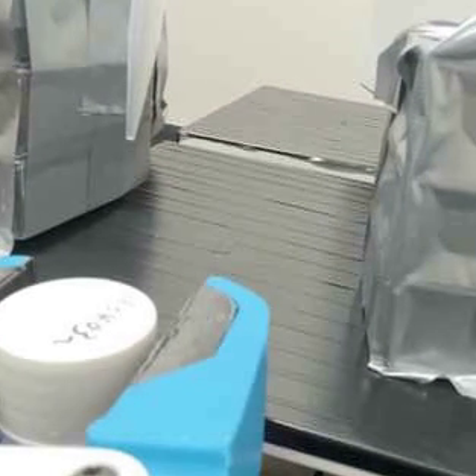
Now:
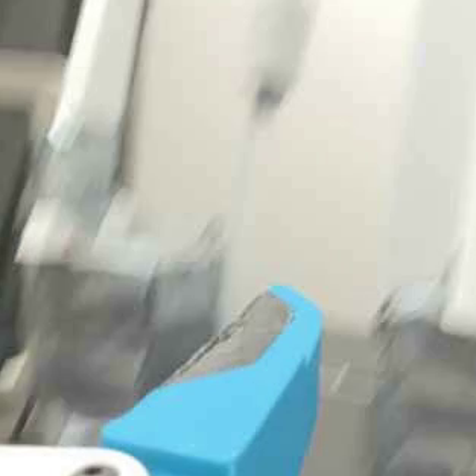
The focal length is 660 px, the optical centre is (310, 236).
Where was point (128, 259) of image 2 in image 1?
out of view
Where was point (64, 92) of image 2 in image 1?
out of view
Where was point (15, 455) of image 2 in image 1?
on the gripper
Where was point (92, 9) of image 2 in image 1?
out of view
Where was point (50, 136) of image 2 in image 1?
out of view
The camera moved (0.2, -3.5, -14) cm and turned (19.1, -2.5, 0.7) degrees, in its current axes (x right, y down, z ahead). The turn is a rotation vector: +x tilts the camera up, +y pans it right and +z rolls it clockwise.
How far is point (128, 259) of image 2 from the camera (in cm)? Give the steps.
Same point in image 1: out of view, so can't triangulate
Depth by eye ≈ 41.8 cm
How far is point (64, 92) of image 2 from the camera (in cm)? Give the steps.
Same point in image 1: out of view, so can't triangulate
Depth by eye ≈ 42.9 cm
